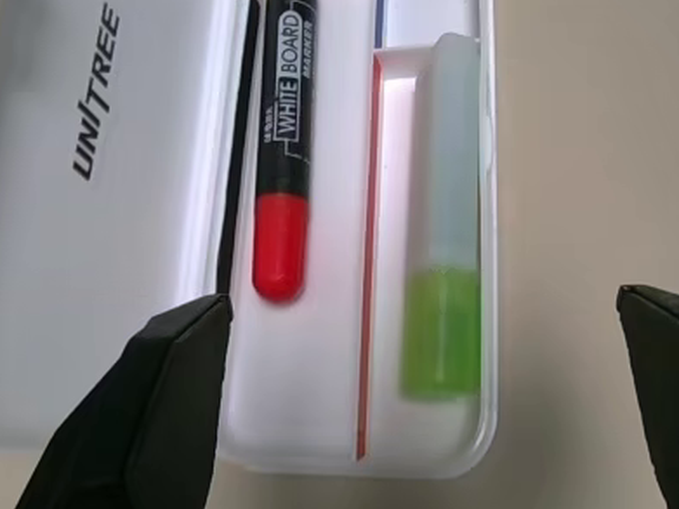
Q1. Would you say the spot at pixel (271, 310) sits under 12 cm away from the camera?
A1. no

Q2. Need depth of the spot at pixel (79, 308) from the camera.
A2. 18.0 cm

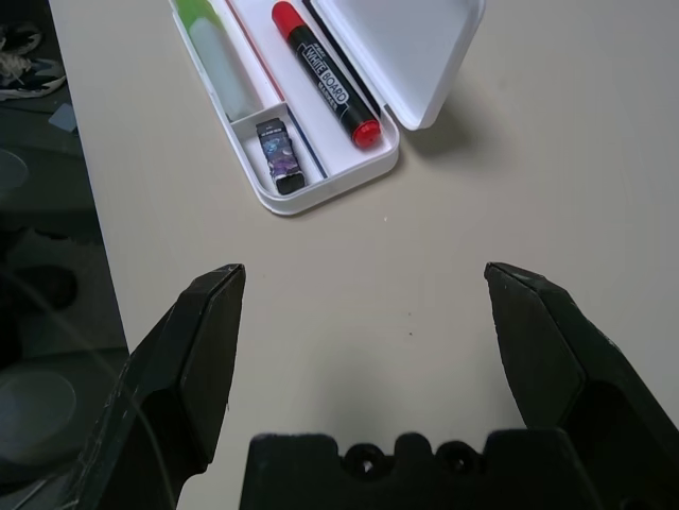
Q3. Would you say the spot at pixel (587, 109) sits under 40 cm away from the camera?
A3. yes

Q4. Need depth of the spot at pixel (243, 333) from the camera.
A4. 20.8 cm

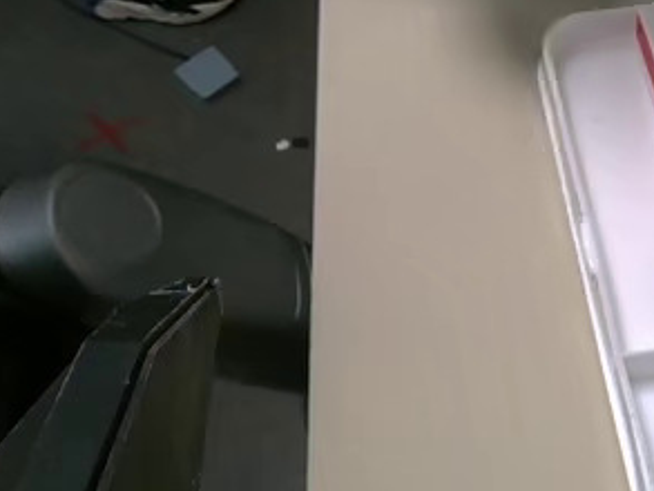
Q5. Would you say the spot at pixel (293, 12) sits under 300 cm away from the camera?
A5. yes

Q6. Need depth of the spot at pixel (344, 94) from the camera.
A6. 32.5 cm

